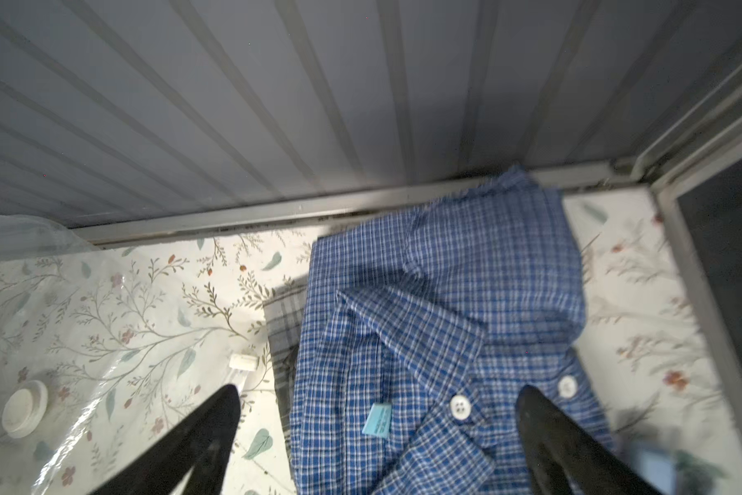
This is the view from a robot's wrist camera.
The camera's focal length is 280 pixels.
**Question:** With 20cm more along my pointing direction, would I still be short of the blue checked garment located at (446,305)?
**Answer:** No.

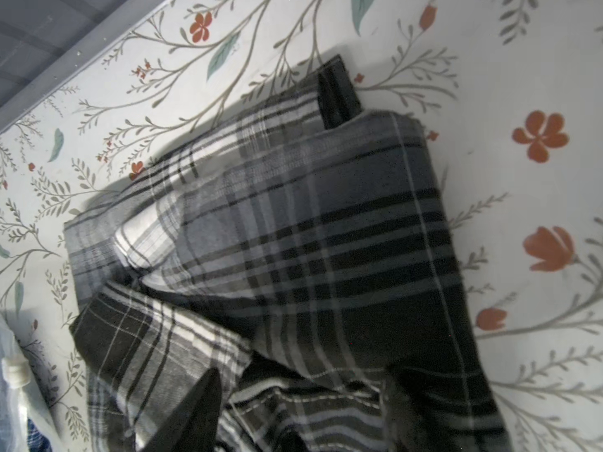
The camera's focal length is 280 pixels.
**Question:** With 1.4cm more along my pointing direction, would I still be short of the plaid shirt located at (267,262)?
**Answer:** Yes.

